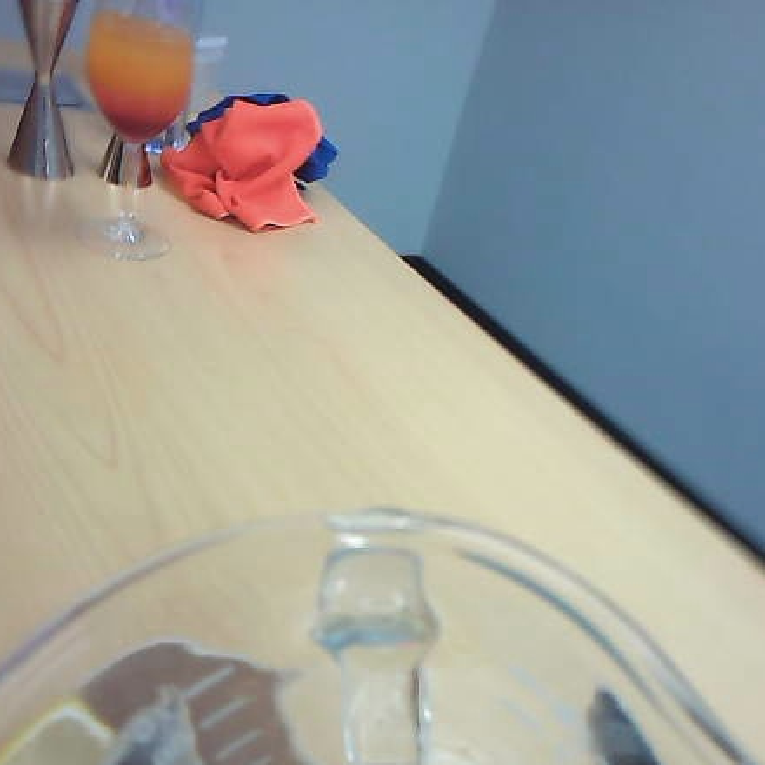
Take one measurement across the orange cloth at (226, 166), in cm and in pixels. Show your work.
True size ~ 13.8 cm
Edges: (164, 168), (301, 164)
Size in pixels = sqrt((301 - 164)**2 + (168 - 164)**2) = 137 px
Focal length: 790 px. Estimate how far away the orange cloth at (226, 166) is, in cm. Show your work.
Distance from the camera = focal length * true size / size in pixels = 790 * 13.8 / 137 = 79.6 cm
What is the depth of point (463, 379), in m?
0.687
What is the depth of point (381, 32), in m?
2.093
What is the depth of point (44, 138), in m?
0.739
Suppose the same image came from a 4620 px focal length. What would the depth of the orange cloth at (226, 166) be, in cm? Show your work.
Distance from the camera = focal length * true size / size in pixels = 4620 * 13.8 / 137 = 465.4 cm
